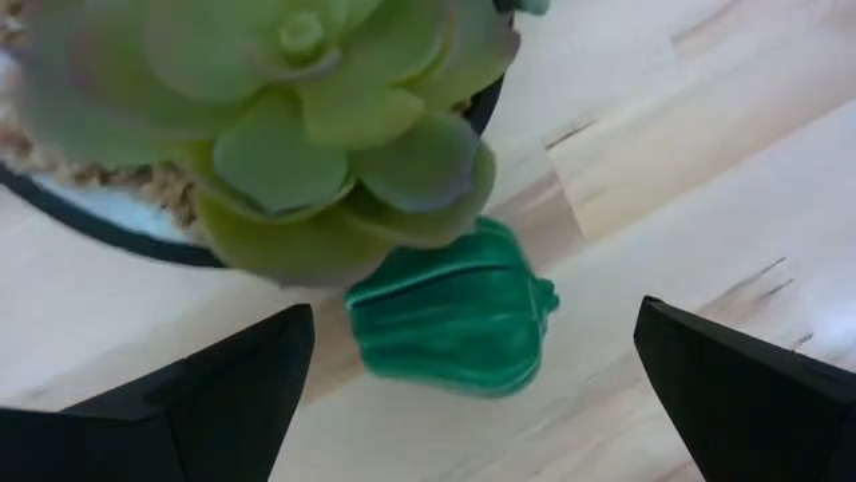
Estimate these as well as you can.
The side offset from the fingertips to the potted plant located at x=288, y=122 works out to 0.030 metres to the left.
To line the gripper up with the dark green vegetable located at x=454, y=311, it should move 0.005 metres to the left and 0.003 metres up.
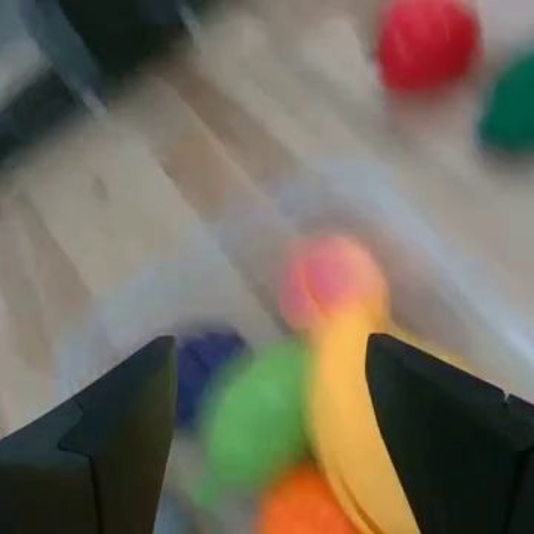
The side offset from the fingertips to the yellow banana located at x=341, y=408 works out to 0.031 metres to the right.
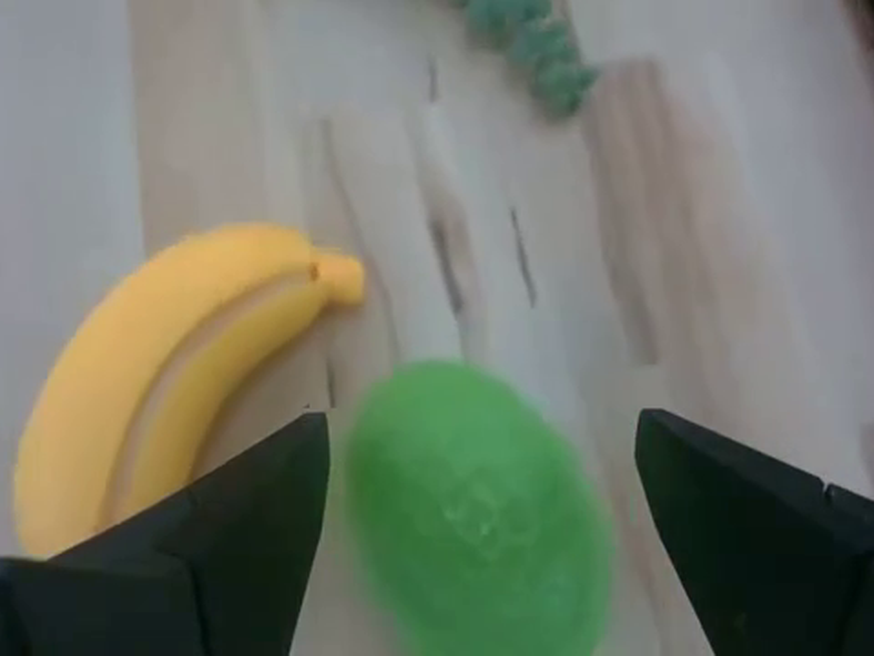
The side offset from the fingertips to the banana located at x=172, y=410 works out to 0.065 metres to the left.
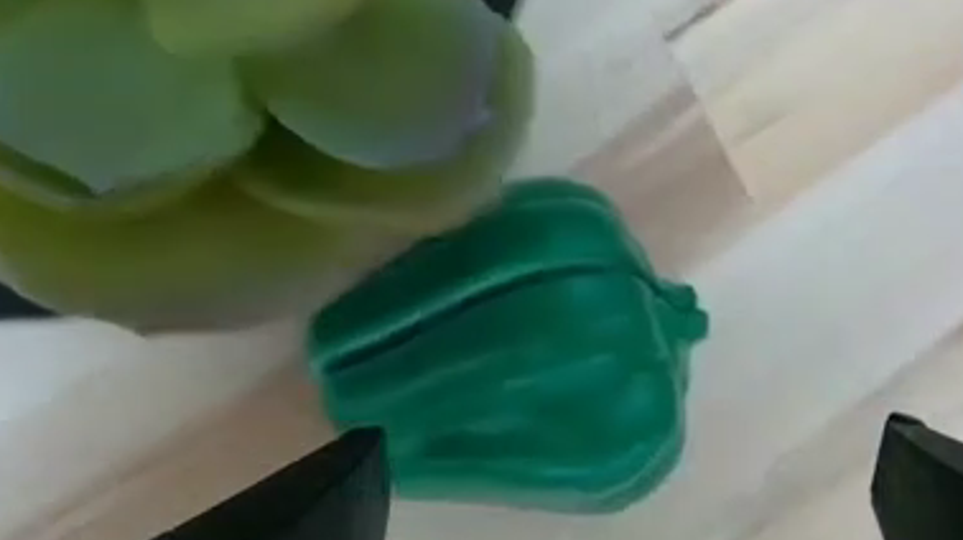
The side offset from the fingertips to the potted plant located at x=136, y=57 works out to 0.040 metres to the left.
